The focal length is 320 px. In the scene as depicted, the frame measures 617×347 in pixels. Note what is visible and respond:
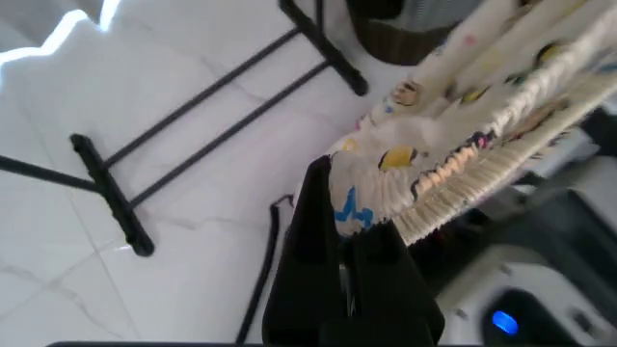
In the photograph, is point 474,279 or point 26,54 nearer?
point 474,279

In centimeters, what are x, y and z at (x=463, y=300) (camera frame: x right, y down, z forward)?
(15.0, 12.0, 29.9)

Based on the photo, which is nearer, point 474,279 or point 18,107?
point 474,279

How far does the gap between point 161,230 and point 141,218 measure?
68 millimetres

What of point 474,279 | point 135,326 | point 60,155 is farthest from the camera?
point 60,155

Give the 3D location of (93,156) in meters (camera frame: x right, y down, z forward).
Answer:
(-0.594, -0.052, 0.856)

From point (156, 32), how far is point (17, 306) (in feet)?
2.78

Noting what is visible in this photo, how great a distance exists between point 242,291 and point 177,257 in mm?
190

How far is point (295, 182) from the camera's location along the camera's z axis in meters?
0.83

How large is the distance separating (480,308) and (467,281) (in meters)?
0.03

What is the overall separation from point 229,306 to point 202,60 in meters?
0.71

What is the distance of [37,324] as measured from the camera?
0.78 m

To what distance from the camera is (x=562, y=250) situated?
31.8 cm

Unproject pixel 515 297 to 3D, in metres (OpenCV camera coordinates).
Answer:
(0.204, 0.120, 0.305)

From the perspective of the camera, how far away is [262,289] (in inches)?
30.47

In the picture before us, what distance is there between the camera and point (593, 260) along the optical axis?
31.3 centimetres

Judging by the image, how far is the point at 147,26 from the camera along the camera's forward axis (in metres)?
0.98

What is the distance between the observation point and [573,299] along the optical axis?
0.986 feet

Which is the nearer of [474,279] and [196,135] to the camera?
[474,279]

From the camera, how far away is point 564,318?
11.80 inches

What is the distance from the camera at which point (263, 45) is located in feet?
3.09

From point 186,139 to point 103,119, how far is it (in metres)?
0.27

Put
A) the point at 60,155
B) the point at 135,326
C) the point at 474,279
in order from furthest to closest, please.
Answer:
1. the point at 60,155
2. the point at 135,326
3. the point at 474,279
